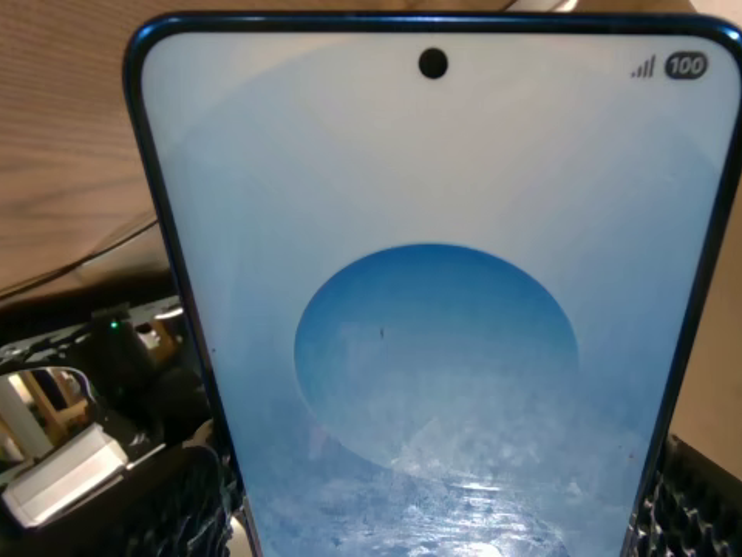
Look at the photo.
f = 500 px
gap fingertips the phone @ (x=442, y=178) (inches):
2.2
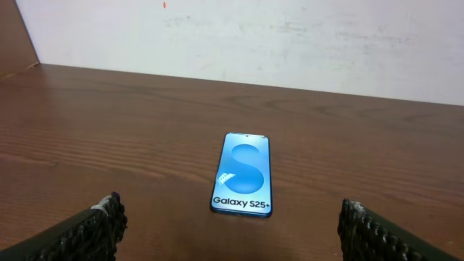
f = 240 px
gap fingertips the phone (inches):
8.4
